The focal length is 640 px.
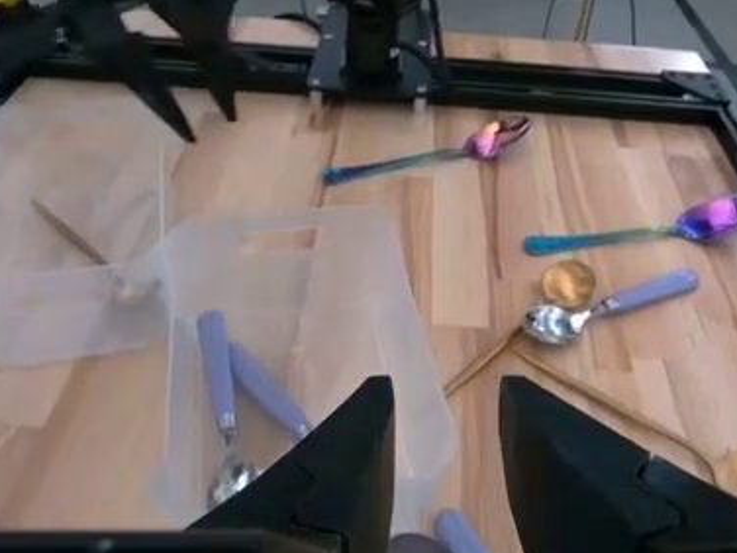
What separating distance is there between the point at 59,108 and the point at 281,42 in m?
0.254

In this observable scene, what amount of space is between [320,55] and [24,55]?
0.406 meters

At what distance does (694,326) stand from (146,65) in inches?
15.91

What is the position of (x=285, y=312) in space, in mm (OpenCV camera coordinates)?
(-59, 26, 456)

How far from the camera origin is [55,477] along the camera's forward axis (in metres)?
0.362

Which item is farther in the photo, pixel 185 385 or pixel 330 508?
pixel 185 385

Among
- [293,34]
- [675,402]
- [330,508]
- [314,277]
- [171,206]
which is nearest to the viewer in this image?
[330,508]

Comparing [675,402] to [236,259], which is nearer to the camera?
[675,402]

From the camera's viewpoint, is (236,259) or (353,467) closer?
(353,467)

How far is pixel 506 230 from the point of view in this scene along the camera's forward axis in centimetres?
52.9

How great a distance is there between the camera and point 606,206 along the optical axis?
555 millimetres

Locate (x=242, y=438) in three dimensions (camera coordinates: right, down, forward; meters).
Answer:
(-0.075, 0.096, 0.381)

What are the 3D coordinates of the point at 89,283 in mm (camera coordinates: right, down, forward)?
(-168, 4, 391)

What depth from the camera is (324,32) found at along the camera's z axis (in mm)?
712

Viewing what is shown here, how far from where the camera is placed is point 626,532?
0.062 meters

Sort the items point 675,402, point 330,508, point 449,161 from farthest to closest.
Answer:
point 449,161
point 675,402
point 330,508

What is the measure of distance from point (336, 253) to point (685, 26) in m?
2.940

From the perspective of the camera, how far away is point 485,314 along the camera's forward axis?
0.461 metres

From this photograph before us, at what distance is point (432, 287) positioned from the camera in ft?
1.574

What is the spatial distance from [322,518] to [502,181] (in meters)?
0.543

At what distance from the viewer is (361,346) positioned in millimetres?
437

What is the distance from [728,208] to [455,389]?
11.02 inches

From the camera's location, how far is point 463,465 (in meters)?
0.375
